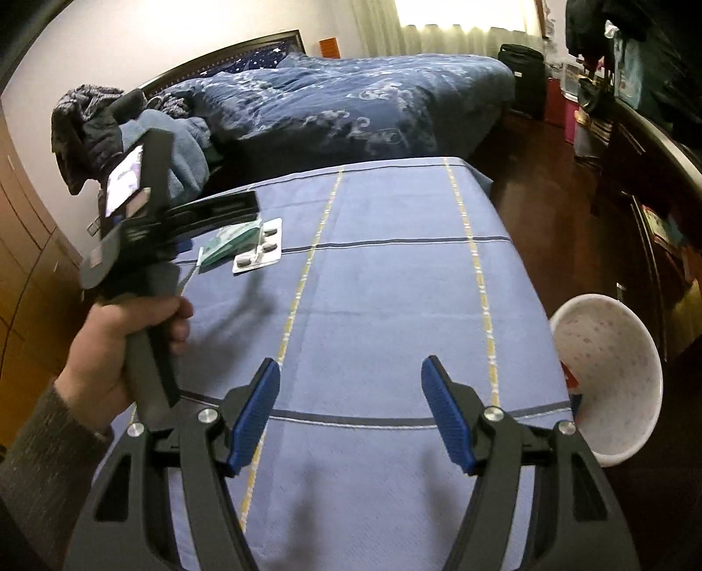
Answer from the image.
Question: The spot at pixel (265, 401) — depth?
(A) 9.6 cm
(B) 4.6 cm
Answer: (A) 9.6 cm

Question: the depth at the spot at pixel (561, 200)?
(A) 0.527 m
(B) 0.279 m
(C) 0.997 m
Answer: (C) 0.997 m

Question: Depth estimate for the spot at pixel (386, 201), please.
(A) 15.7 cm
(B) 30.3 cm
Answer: (B) 30.3 cm

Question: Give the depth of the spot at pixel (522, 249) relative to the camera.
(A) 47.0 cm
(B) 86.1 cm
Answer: (B) 86.1 cm

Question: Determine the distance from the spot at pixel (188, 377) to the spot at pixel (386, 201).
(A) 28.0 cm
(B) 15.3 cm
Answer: (A) 28.0 cm

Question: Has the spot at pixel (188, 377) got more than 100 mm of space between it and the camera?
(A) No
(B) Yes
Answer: (B) Yes

